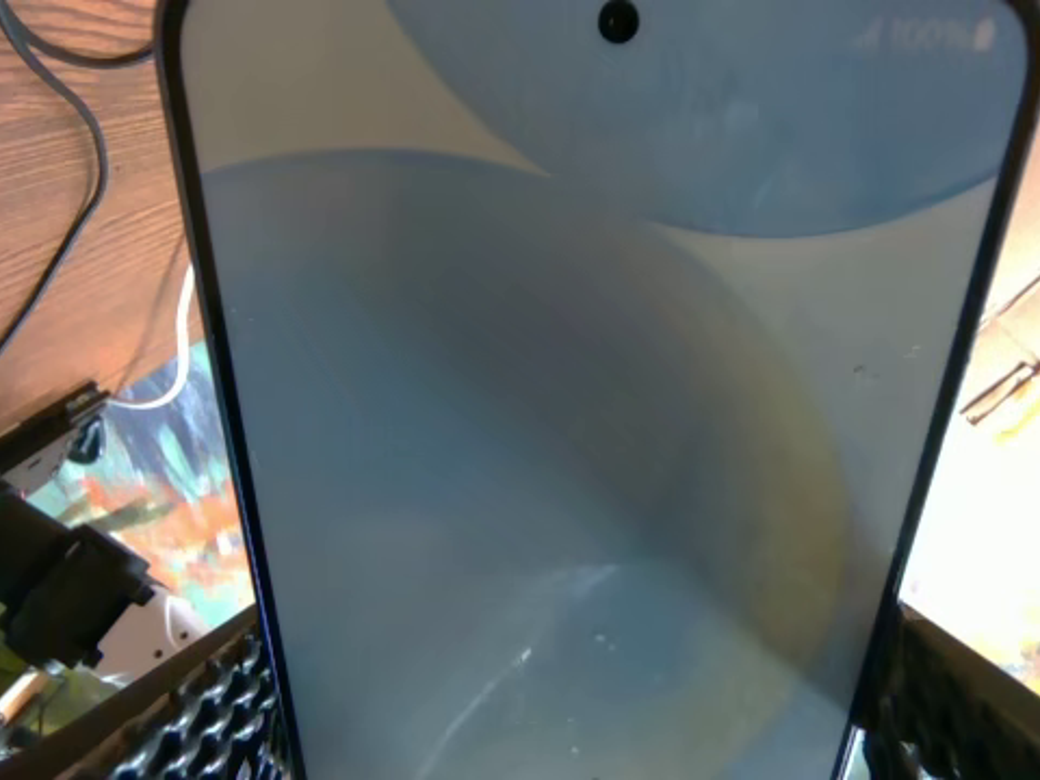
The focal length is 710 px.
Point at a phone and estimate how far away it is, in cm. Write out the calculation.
Pixel: (596, 230)
Opposite edges: (219, 390), (954, 390)
Size in pixels = 954 − 219 = 735 px
True size ≈ 7.5 cm
Distance from the camera = focal length × true size / size in pixels = 710 × 7.5 / 735 = 7.2 cm
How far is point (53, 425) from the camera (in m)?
0.57
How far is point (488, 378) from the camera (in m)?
0.07
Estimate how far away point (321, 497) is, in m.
0.08
